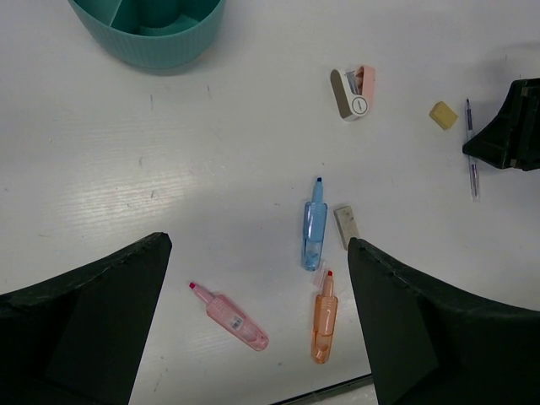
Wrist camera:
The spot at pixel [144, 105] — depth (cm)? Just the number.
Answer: 36.4
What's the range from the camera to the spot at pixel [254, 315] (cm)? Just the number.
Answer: 39.5
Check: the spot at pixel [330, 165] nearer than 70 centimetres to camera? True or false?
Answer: true
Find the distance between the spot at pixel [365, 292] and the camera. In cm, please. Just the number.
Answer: 12.2
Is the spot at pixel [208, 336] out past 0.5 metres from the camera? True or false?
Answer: false
